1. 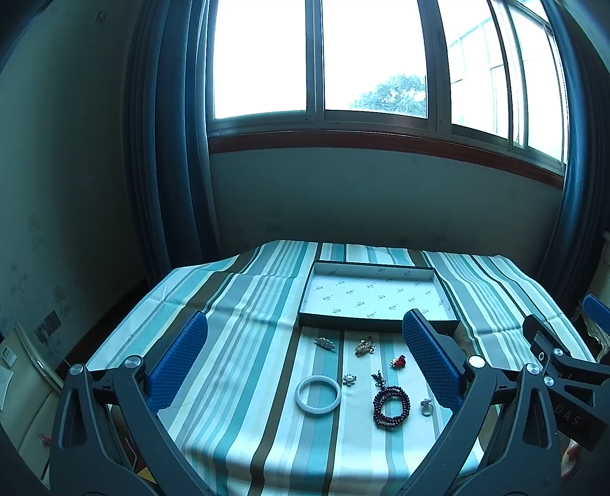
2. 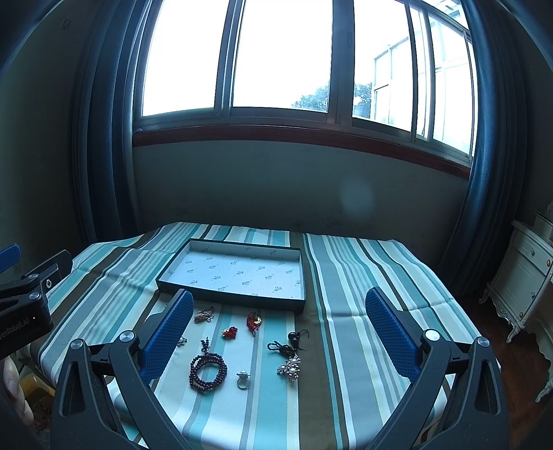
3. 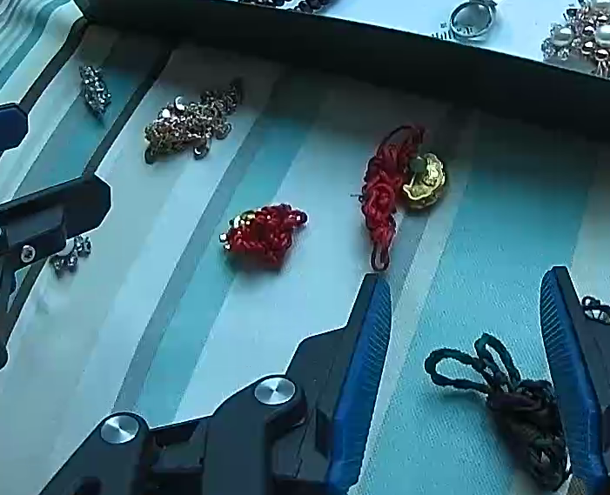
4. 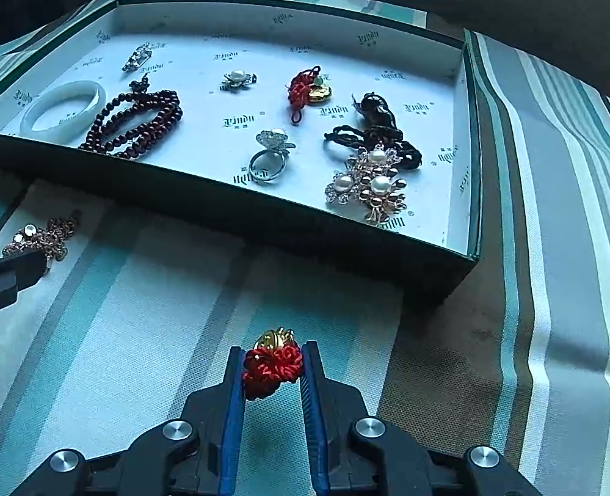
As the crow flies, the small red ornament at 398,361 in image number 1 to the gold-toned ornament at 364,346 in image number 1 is 6.8 centimeters.
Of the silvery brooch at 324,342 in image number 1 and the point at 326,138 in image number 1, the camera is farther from the point at 326,138 in image number 1.
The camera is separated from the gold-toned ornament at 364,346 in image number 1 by 38.1 centimeters.
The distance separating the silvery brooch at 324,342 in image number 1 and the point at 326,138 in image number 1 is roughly 77.2 centimeters.
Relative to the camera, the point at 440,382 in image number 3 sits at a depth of 15.0 centimeters.
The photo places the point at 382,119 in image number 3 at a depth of 20.0 centimeters.
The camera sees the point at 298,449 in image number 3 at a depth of 7.9 centimeters.
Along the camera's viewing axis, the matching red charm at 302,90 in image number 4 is 22.2 centimeters out.
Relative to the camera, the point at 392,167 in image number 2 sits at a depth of 91.1 centimeters.
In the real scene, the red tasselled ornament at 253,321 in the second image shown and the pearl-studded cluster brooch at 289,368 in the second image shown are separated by 12.5 centimeters, point to point.
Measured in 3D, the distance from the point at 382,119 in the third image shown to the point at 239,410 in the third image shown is 14.5 centimeters.
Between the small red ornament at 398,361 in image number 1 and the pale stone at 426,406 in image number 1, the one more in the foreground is the pale stone.
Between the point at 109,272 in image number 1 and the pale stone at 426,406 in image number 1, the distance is 165.5 centimeters.
